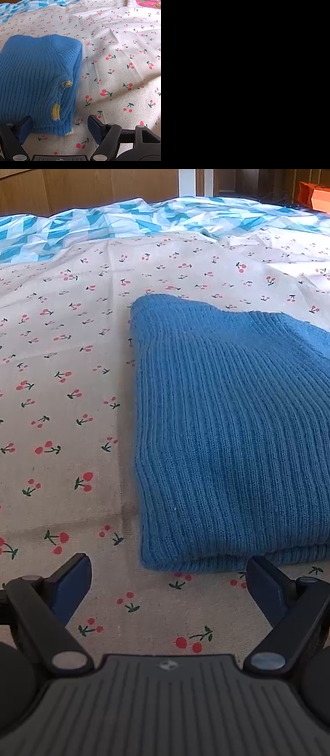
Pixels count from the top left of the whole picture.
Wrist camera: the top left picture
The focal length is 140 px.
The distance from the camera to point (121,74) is 9 inches.
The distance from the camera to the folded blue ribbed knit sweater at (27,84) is 7 inches.
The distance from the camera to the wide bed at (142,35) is 12 inches.
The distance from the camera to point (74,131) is 7 inches.
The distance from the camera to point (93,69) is 10 inches.
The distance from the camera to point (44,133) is 6 inches.
